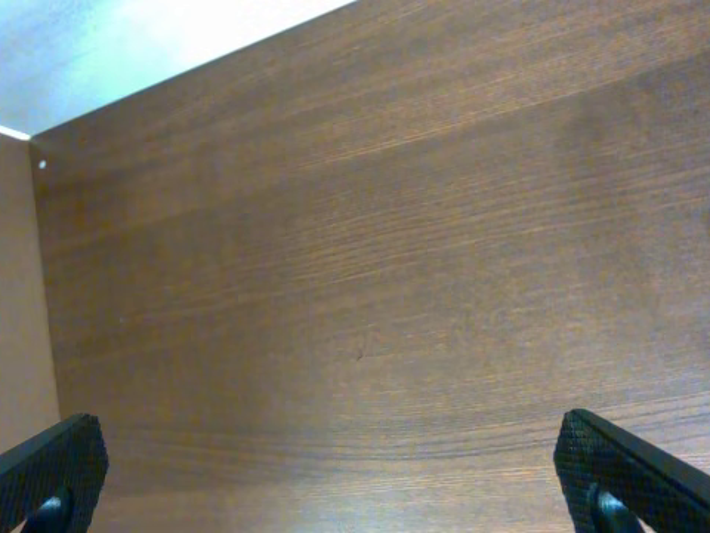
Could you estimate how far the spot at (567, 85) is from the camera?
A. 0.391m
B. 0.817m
A

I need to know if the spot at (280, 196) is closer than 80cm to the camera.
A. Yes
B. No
A

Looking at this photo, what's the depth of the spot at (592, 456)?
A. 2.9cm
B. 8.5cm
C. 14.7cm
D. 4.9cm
B

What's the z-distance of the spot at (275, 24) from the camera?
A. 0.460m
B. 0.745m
A

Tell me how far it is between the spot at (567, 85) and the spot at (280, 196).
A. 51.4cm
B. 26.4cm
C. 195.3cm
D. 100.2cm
B

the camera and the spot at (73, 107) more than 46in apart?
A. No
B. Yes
A

